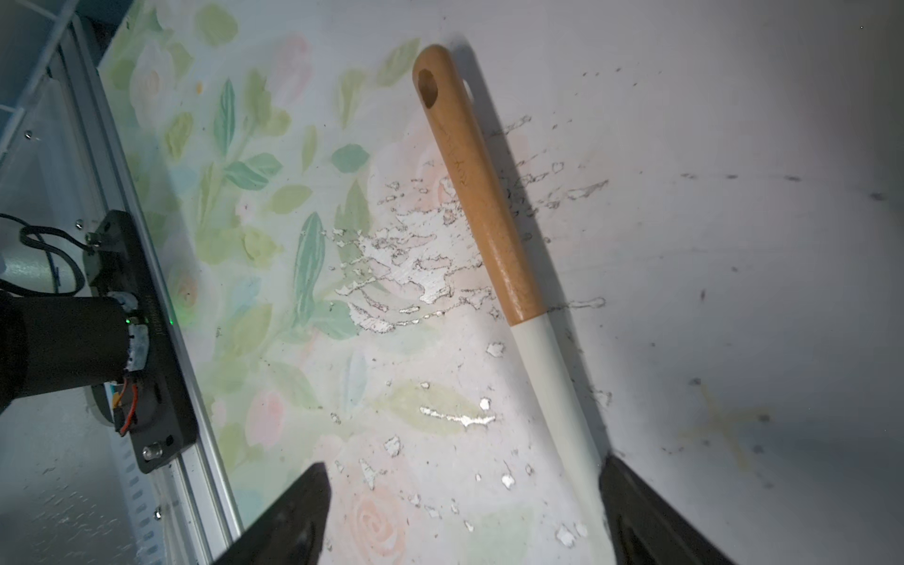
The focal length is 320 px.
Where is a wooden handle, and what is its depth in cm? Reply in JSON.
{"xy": [438, 81], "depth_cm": 13.9}
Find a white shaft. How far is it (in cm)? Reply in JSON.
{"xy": [535, 336], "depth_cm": 13.1}
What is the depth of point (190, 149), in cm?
24.8
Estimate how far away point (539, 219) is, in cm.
14.6
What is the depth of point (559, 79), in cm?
14.3
